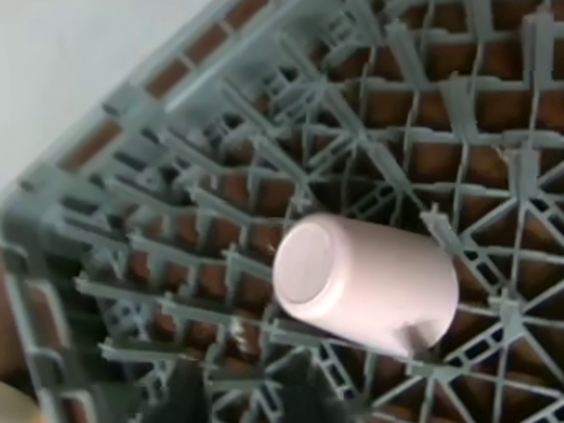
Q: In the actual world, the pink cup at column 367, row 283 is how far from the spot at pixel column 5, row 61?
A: 36.9 centimetres
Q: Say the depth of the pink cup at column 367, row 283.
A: 27.5 centimetres
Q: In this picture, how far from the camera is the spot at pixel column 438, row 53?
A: 39.3 centimetres
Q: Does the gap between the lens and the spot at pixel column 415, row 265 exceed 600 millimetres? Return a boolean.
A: false
